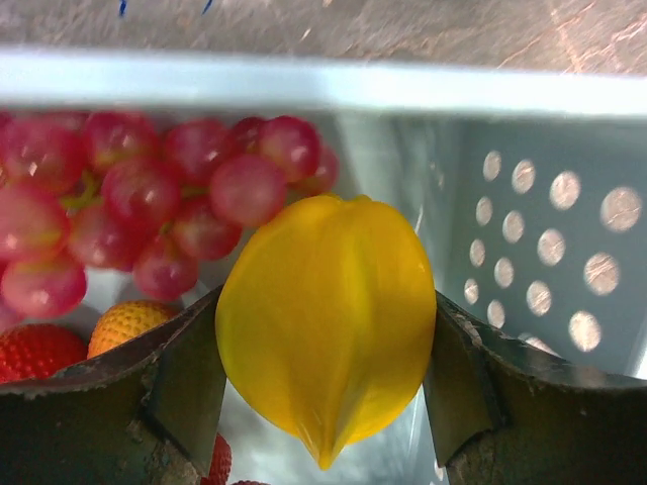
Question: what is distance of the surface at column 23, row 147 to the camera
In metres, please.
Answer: 0.089 m

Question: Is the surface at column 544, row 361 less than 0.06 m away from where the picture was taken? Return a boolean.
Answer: false

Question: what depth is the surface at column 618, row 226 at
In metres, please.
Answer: 0.082 m

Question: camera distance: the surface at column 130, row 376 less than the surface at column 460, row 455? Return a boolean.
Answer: true

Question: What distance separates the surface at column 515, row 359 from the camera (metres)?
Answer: 0.079 m

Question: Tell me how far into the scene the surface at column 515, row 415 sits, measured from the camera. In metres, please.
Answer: 0.068 m

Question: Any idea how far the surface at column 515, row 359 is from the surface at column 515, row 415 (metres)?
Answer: 0.014 m

